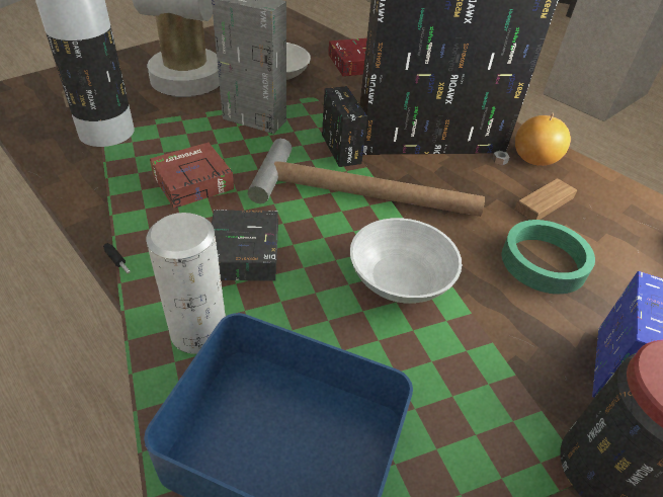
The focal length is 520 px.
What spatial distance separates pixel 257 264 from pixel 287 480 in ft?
0.694

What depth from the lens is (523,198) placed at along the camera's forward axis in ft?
2.178

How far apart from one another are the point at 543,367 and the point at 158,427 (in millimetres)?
349

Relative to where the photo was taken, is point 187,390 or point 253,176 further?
point 253,176

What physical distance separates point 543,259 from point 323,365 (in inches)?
12.14

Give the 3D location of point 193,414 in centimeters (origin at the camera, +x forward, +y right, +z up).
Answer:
(44.3, -11.6, -14.0)

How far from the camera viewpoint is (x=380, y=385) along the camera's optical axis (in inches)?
17.36

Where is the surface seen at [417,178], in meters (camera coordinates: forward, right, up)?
(0.708, 0.116, 0.095)

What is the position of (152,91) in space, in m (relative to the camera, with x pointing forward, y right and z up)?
(0.834, -0.291, 0.254)

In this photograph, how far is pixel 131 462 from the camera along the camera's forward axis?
108.8cm

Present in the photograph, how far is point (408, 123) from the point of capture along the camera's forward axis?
711 millimetres

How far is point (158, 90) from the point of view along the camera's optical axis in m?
0.827

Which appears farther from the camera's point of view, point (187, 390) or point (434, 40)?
point (434, 40)

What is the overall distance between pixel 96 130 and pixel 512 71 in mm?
554

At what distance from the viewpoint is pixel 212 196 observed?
65.1 cm

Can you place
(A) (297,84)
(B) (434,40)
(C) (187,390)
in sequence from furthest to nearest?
(A) (297,84) → (B) (434,40) → (C) (187,390)

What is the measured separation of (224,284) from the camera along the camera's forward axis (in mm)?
550

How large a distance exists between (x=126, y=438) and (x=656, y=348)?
1064mm

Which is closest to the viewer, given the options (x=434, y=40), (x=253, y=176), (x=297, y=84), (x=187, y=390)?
(x=187, y=390)

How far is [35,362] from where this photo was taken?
1.236 meters

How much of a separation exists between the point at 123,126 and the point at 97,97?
0.190ft

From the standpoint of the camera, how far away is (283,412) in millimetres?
449
